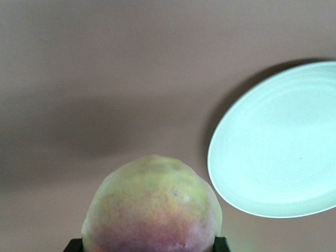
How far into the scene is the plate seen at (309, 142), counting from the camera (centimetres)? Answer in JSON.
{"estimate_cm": 35.5}
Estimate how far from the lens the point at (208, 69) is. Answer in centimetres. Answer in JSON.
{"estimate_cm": 31.1}
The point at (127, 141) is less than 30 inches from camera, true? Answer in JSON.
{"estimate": true}
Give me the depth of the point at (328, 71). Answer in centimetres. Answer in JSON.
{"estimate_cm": 30.2}
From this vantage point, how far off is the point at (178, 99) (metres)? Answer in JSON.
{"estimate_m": 0.330}
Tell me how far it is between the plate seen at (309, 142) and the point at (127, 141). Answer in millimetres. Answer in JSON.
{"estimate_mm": 224}
